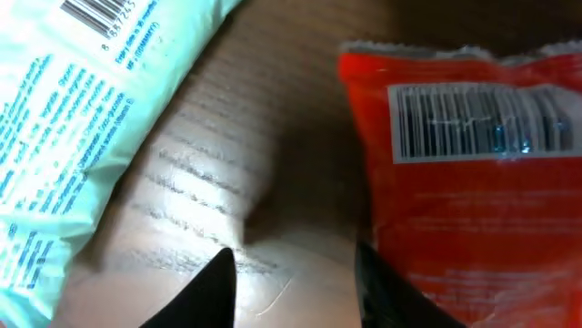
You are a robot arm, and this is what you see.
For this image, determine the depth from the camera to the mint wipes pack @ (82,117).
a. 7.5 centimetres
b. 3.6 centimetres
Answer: a
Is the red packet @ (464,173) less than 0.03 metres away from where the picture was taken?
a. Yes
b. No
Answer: b
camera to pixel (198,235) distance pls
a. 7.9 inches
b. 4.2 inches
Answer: b
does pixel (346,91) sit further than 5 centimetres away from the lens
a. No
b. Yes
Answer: b
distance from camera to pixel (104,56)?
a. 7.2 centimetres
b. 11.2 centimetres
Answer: a
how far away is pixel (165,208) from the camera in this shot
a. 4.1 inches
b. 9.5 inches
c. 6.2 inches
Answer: a
